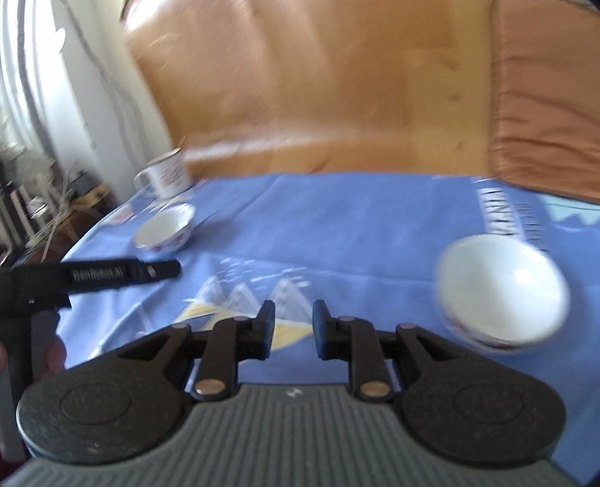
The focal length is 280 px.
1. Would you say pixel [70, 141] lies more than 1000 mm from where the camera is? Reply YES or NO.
NO.
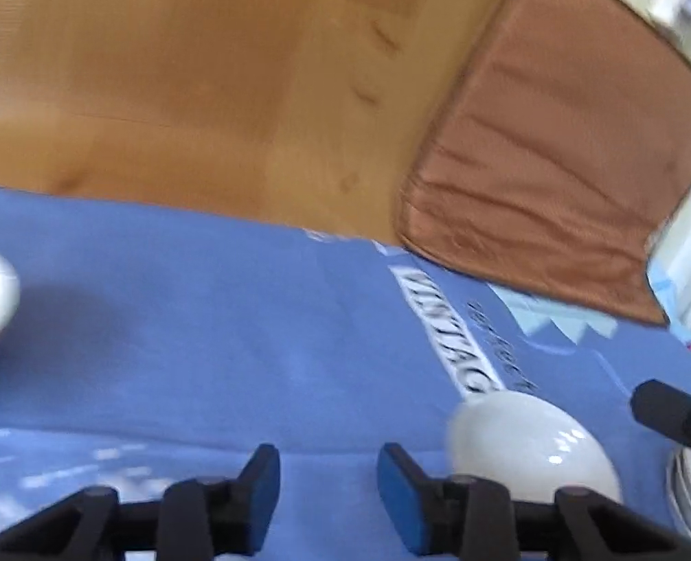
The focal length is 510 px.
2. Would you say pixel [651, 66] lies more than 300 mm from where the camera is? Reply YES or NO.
YES.
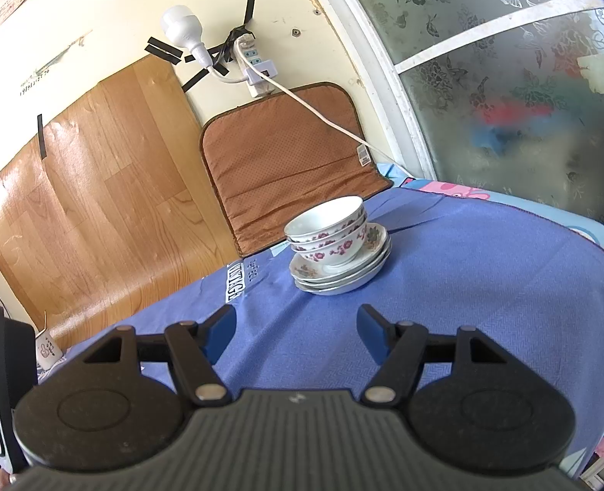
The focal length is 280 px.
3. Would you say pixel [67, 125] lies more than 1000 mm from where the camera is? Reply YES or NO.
NO.
